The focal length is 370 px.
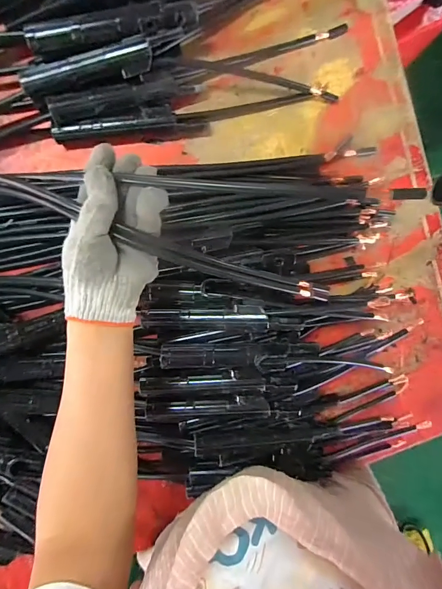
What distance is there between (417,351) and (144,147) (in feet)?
1.647

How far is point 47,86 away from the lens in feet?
1.409

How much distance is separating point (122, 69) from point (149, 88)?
0.038 metres

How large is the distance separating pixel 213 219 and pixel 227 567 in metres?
0.365

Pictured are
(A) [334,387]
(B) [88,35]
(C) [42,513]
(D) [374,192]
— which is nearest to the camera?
(C) [42,513]

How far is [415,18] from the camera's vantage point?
28.64 inches

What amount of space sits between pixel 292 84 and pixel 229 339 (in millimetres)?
353

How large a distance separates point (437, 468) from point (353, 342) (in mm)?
1700

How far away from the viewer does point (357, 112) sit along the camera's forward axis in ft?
1.684

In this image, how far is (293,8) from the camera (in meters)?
0.486

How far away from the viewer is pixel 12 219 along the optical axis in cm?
47.4

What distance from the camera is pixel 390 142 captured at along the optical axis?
1.706 ft

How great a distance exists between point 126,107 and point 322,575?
50.3cm

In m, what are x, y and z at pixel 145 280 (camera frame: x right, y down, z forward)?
(-0.072, -0.013, 0.351)

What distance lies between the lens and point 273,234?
507mm

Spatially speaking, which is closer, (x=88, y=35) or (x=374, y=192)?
(x=88, y=35)

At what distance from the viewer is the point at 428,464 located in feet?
5.804

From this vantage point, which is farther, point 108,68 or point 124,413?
point 108,68

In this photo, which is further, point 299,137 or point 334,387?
point 334,387

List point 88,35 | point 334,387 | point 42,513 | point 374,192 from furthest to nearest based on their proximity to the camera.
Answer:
point 334,387 → point 374,192 → point 88,35 → point 42,513

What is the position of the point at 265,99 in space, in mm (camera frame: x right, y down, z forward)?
(62, -270, 504)

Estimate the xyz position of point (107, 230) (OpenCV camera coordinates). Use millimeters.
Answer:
(-102, -58, 327)

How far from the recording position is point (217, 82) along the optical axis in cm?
48.9
